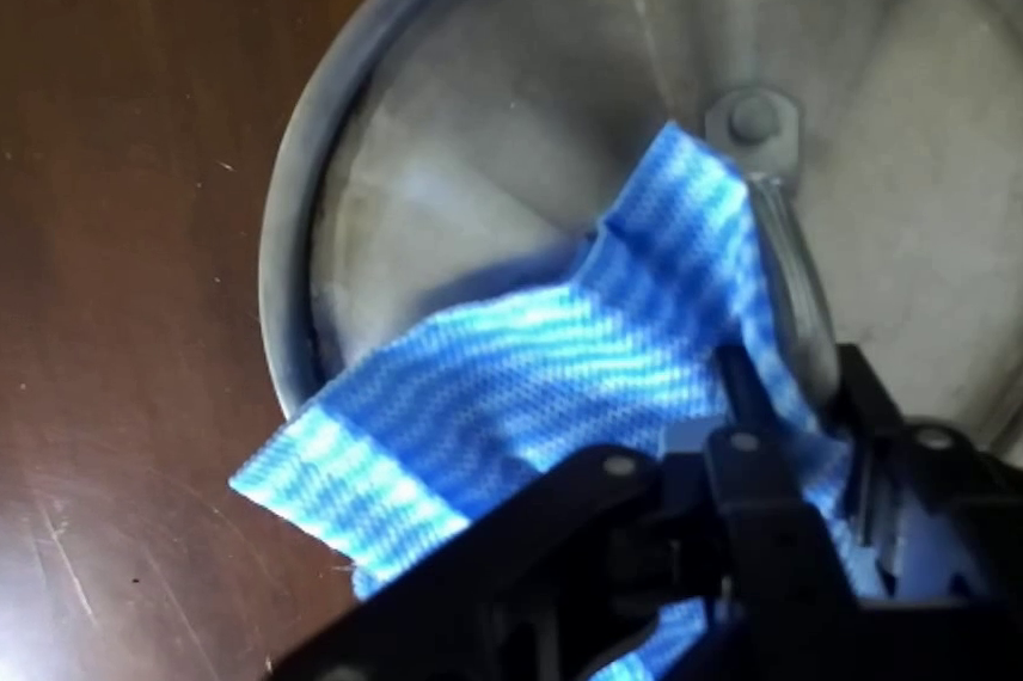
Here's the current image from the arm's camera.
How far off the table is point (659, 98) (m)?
It's 0.049m up.
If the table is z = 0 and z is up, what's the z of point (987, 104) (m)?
It's 0.060m up.
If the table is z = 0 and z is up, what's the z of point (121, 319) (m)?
Its height is 0.000m.
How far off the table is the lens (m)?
It's 0.256m up.
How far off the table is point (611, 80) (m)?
It's 0.048m up.
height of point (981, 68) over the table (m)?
It's 0.059m up.
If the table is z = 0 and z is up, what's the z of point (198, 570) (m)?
Its height is 0.000m.
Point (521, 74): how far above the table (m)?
It's 0.048m up.
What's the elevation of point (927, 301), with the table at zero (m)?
Its height is 0.060m.
